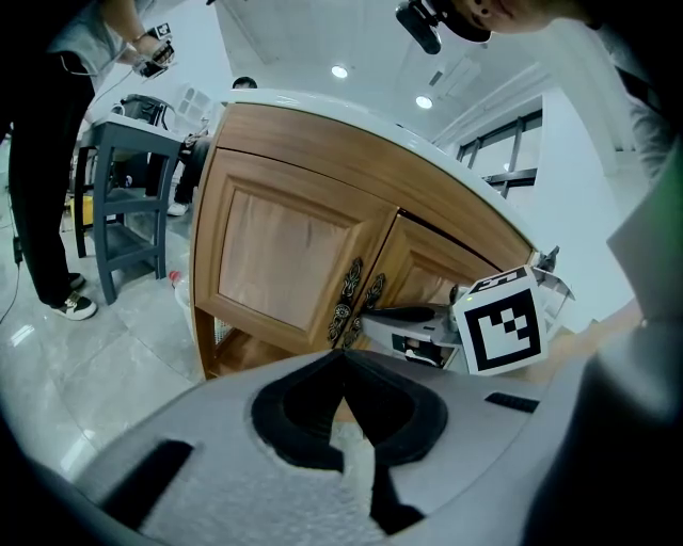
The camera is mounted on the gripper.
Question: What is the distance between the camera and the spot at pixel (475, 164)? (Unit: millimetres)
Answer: 3215 mm.

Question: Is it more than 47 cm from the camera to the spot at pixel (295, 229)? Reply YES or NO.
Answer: NO.

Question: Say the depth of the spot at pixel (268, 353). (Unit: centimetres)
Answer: 50.2 cm.

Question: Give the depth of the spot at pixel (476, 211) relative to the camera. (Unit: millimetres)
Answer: 183 mm.

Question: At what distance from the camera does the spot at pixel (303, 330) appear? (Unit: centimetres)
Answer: 25.5 cm.

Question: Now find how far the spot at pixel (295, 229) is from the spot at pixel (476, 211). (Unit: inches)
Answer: 10.2 in.

